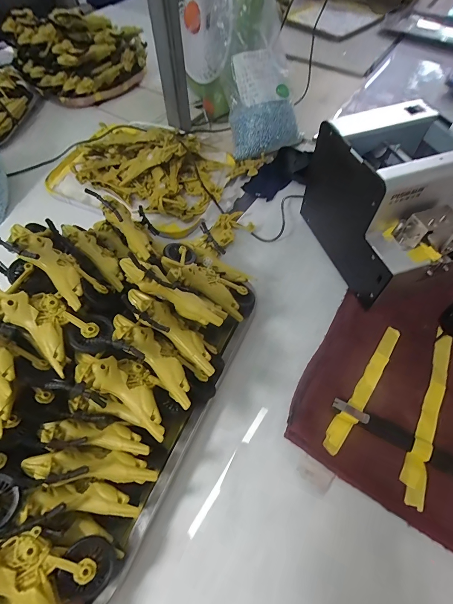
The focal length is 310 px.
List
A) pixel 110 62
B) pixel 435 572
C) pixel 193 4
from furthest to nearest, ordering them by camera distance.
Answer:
1. pixel 110 62
2. pixel 193 4
3. pixel 435 572

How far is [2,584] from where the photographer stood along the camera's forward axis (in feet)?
0.682

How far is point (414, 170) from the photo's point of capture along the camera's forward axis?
11.52 inches

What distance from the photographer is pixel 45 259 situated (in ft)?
0.891

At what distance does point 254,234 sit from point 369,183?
0.577 ft

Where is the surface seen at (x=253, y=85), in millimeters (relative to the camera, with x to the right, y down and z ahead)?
(42, -337, 483)

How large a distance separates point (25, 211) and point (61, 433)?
369 millimetres

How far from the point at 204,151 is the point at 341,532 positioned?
553 mm

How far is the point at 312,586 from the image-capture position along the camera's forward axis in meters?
0.264

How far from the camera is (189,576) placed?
0.863 ft

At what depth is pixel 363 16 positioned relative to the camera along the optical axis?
805mm

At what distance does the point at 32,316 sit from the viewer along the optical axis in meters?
0.261

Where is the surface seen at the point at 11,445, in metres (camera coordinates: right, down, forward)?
(-0.179, 0.119, 0.257)

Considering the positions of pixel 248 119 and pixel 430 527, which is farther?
pixel 248 119

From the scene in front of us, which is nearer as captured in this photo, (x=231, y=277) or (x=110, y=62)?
(x=231, y=277)

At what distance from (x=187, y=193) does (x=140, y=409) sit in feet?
1.120

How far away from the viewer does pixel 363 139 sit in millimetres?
346

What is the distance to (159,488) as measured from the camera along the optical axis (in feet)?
0.904

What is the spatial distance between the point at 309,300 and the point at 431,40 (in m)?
0.846

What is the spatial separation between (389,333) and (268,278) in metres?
0.159

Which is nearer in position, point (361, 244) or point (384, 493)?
point (384, 493)

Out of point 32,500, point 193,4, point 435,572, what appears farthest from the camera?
point 193,4

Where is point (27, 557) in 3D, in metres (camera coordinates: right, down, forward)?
(-0.140, 0.179, 0.217)
